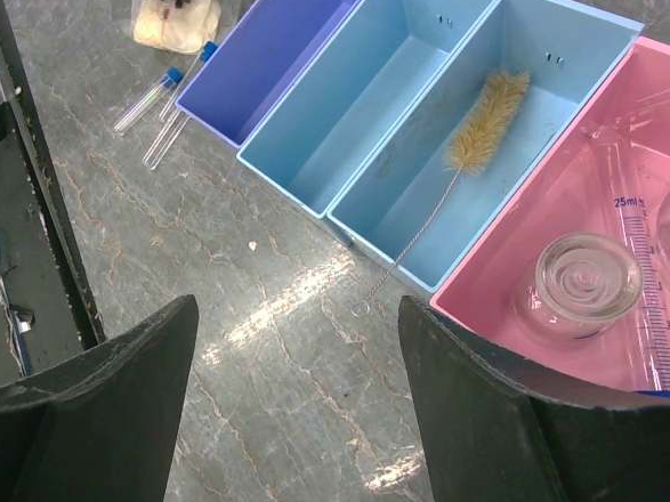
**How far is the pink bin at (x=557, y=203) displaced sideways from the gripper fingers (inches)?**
6.3 to the right

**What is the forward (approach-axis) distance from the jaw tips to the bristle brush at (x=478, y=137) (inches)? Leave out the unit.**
5.5

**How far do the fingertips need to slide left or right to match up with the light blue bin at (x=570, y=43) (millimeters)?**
153 to the right

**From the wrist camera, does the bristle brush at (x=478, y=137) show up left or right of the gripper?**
right

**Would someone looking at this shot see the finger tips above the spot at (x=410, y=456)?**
yes

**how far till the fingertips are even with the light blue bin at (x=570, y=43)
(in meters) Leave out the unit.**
0.167

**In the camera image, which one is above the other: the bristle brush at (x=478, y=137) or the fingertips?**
the bristle brush at (x=478, y=137)

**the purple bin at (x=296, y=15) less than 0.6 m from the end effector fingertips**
yes

